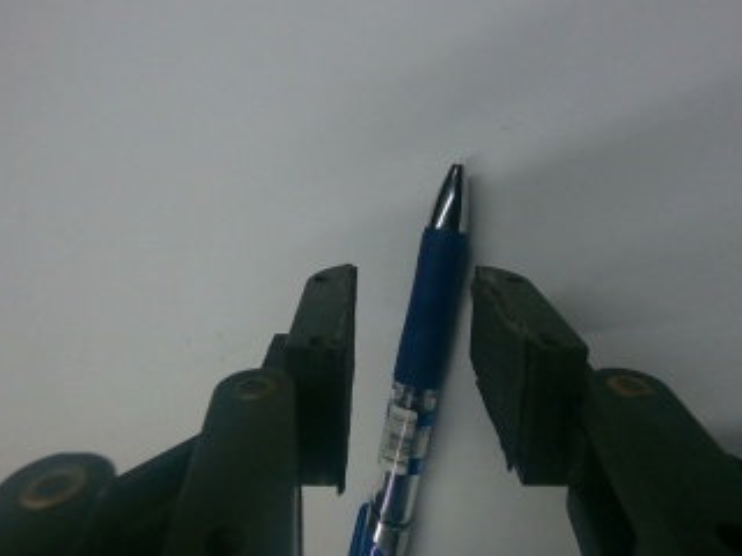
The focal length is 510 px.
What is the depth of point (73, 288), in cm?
20.2
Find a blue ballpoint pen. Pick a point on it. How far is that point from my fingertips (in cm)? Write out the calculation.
Where the fingertips would meet: pixel (409, 306), depth: about 11.2 cm
Blue ballpoint pen: pixel (420, 348), depth: about 12.0 cm
Forward = object depth - fingertip depth = 12.0 - 11.2 = 0.8 cm
Right of the fingertips: about 0.3 cm
Down from the fingertips: about 1.0 cm
Distance = sqrt(forward^2 + right^2 + down^2) = sqrt(0.8^2 + 0.3^2 + 1.0^2) = 1.3 cm
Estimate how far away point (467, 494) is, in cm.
12.2
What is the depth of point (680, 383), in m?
0.101
